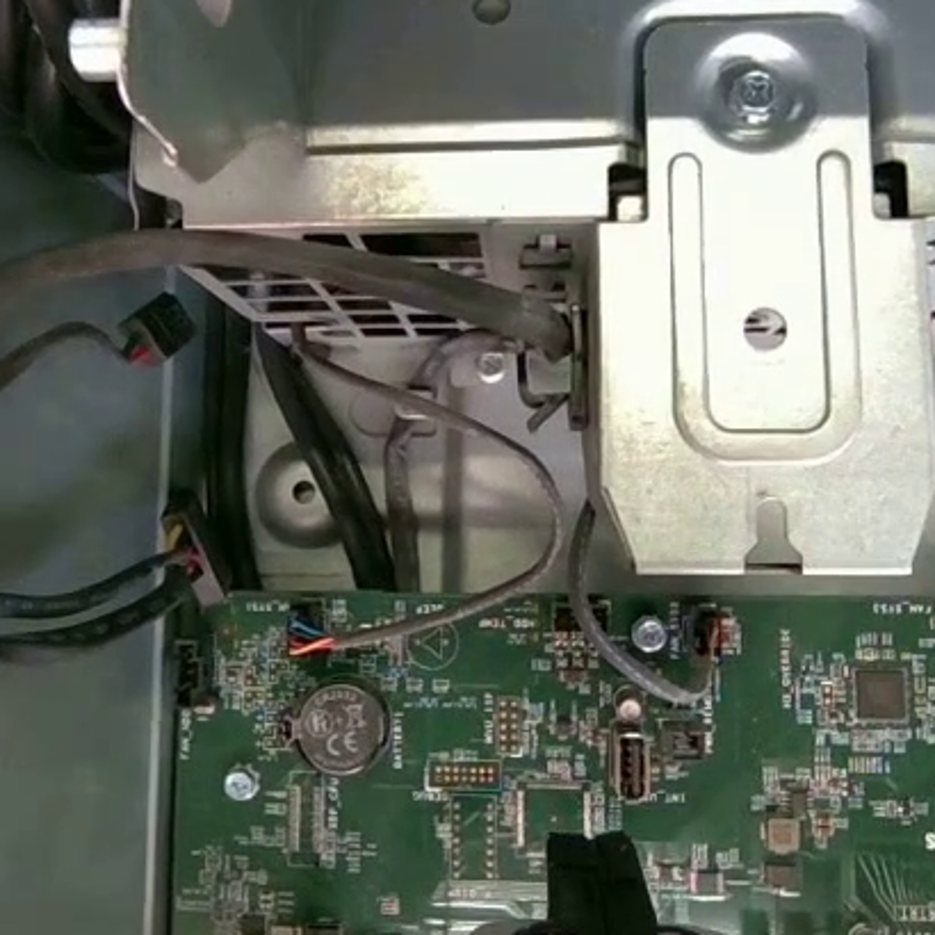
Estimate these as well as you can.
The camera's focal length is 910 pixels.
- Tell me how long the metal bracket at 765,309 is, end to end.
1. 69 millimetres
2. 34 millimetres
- 1.
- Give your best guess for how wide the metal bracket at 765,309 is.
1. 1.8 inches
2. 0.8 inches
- 1.
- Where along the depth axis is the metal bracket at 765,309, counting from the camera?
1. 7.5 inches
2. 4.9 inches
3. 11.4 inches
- 2.
